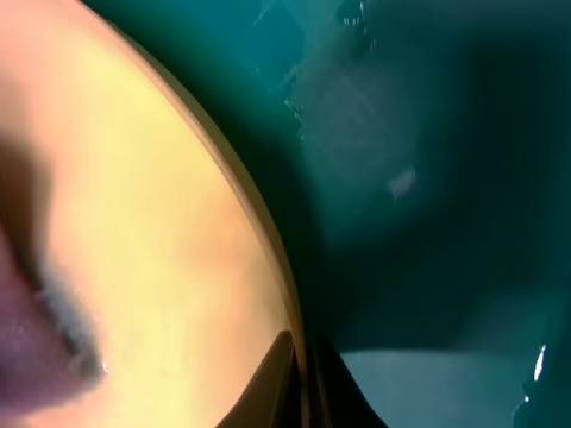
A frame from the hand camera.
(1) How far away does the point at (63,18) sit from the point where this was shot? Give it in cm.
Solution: 9.0 centimetres
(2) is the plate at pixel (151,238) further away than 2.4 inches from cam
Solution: Yes
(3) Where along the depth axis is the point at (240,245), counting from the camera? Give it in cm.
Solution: 9.7 centimetres
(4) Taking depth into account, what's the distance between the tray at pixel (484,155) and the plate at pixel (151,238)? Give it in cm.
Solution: 8.4 centimetres
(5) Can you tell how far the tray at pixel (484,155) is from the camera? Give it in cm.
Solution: 7.3 centimetres
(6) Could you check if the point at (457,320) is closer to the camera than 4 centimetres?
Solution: No
